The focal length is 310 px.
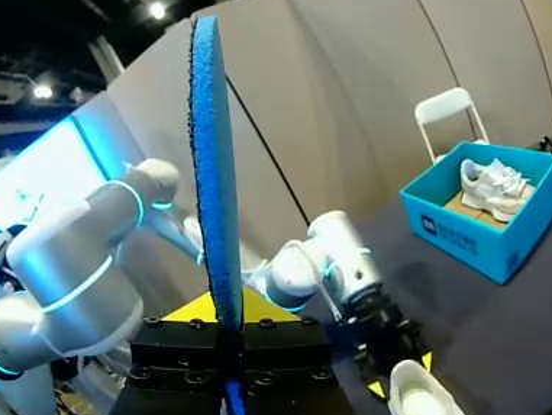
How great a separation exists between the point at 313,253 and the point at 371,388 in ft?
0.94

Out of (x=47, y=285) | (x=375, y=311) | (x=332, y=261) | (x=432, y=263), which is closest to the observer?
(x=47, y=285)

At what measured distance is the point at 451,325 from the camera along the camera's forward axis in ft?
1.69

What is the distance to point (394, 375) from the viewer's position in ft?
1.31

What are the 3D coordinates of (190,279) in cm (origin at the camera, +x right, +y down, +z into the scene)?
(-62.5, 54.7, 218.0)

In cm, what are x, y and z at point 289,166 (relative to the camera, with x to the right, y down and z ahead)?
(7.7, -23.7, 175.1)

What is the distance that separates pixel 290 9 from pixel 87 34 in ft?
12.12

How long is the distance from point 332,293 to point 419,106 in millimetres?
1725

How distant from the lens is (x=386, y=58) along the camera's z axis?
70.02 inches

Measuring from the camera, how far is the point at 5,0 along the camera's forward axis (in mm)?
1887

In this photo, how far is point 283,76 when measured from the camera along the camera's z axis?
1.69 m

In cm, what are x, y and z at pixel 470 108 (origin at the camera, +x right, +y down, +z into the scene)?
(139.4, -64.1, 175.0)

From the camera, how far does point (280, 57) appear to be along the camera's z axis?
167.1cm

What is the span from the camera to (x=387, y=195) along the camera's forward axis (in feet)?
7.25

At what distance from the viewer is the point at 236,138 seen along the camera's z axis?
1.64m

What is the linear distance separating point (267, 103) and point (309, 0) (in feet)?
2.69

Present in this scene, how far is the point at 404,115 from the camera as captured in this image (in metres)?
1.93

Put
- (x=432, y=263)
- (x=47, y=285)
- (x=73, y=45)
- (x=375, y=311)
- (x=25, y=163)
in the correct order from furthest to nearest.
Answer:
(x=73, y=45), (x=25, y=163), (x=432, y=263), (x=375, y=311), (x=47, y=285)

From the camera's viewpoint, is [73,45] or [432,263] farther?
[73,45]

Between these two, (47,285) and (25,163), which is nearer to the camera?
(47,285)

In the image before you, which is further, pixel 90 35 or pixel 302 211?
pixel 90 35

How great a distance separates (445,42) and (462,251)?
1750 mm

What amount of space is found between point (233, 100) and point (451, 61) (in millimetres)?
1542
